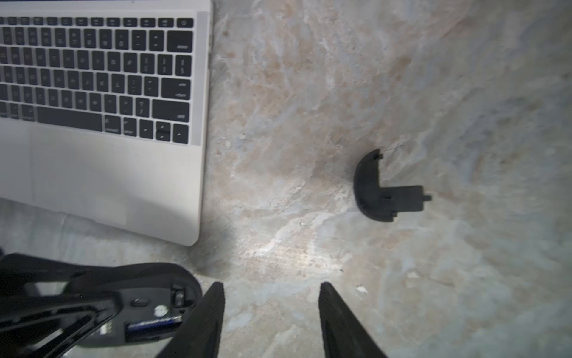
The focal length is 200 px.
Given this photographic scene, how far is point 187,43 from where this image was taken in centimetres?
18.0

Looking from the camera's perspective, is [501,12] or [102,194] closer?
[501,12]

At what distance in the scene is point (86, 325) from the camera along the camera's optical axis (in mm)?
138

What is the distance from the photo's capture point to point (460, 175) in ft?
0.52

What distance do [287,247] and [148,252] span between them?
15.7 cm

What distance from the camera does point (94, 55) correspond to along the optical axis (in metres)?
0.20

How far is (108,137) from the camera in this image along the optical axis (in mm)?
209

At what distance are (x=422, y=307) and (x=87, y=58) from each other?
0.39m

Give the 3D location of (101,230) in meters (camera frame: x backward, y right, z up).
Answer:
(-0.235, -0.201, -0.056)

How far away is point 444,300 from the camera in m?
0.17

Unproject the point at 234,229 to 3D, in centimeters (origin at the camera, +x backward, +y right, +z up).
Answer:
(-20.2, -4.0, -4.8)

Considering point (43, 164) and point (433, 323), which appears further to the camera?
point (43, 164)

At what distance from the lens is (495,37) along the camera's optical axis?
143 millimetres

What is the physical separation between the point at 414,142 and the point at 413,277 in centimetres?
10.9

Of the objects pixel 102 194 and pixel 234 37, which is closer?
pixel 234 37

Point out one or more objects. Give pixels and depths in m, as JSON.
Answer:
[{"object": "curved black mouse cover", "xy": [380, 188], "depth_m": 0.168}, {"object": "small dark stub", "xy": [179, 298], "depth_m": 0.162}]

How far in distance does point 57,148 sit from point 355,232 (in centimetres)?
33.0

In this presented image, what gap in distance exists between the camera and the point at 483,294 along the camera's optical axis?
0.17m
